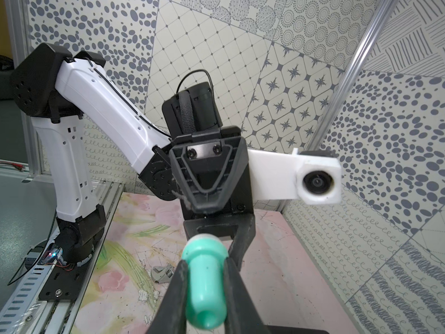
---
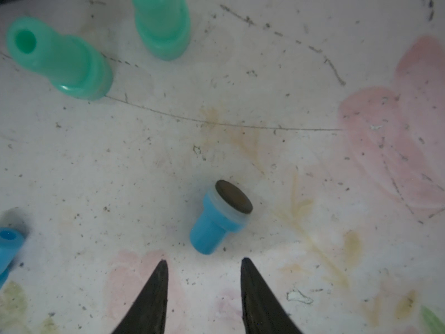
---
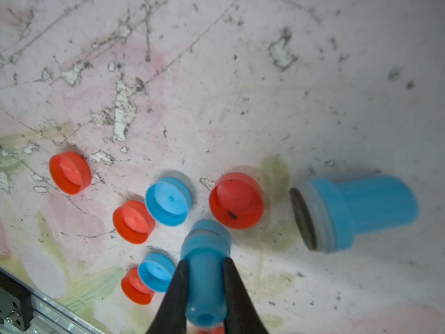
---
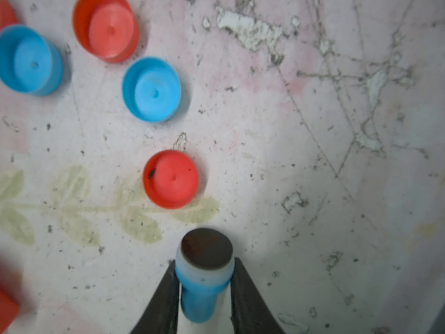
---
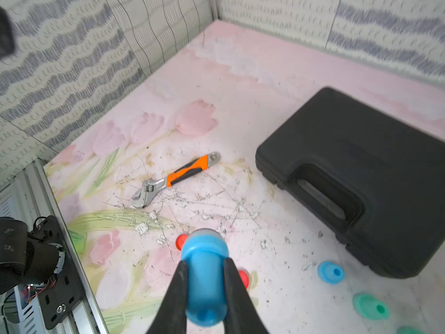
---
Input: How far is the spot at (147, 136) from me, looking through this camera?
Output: 45.7 cm, roughly.
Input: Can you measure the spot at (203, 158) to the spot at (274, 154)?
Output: They're about 14.5 cm apart.
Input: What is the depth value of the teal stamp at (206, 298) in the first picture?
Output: Roughly 6.8 cm.
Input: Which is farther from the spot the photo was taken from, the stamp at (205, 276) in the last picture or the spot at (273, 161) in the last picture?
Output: That would be the spot at (273, 161) in the last picture.
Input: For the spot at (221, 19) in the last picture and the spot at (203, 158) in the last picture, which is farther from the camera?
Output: The spot at (221, 19) in the last picture is farther.
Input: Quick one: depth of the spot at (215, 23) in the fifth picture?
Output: About 63.3 cm from the camera.
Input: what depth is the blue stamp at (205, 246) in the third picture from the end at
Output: Close to 9.4 cm.
